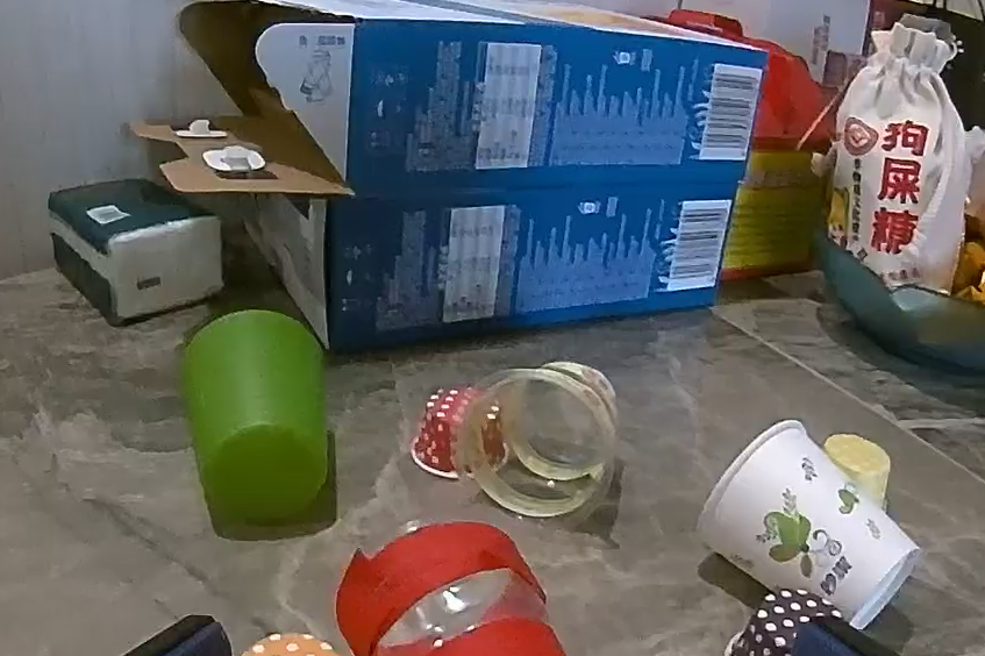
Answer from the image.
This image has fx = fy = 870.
(1) With image rows numbered from the top starting at zero, is the row number of the tissue pack larger than that of the green cup located at (257, 414)?
A. yes
B. no
Solution: B
(2) Which way should the wrist shift in the image, left or right, to go from hovering above the tissue pack to hovering above the white paper cup located at (805, 526)?
A. right
B. left
Solution: A
(3) Suppose someone stood far beyond both objects, looking straight back toward the camera. Which would be farther from them, the green cup located at (257, 414) or the tissue pack?
A. the green cup
B. the tissue pack
Solution: A
(4) If the two objects switched spots, which would shift right in the camera's view, the green cup located at (257, 414) or the white paper cup located at (805, 526)?
A. the green cup
B. the white paper cup
Solution: A
(5) Reading the image line by line, starting at the top like a page of text, which of the tissue pack or the green cup located at (257, 414) comes later?
A. the tissue pack
B. the green cup
Solution: B
(6) Stretching a string straight from the camera to each, which of the tissue pack or the white paper cup located at (805, 526) needs more string?
A. the tissue pack
B. the white paper cup
Solution: A
